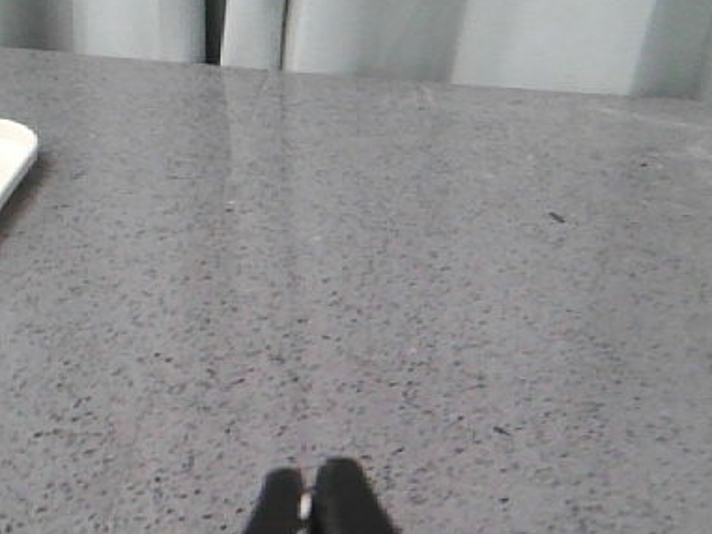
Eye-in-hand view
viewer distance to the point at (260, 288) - 382 millimetres
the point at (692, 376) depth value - 354 millimetres
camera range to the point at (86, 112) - 533 millimetres
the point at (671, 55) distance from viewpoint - 625 millimetres
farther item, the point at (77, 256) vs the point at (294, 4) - the point at (294, 4)
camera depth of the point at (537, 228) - 450 millimetres
